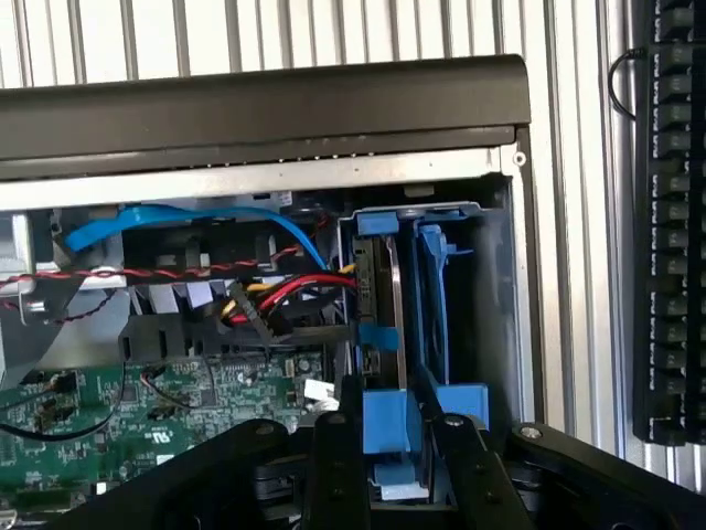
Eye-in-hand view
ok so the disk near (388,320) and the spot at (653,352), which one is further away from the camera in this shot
The spot at (653,352).

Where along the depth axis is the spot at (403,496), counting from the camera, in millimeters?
180 mm from the camera.

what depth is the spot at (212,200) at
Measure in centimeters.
About 17.3 cm from the camera.

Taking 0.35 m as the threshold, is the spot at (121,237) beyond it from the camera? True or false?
false

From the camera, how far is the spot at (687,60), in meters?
It's roughly 0.298 m from the lens.

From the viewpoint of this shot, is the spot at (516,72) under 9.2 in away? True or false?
true

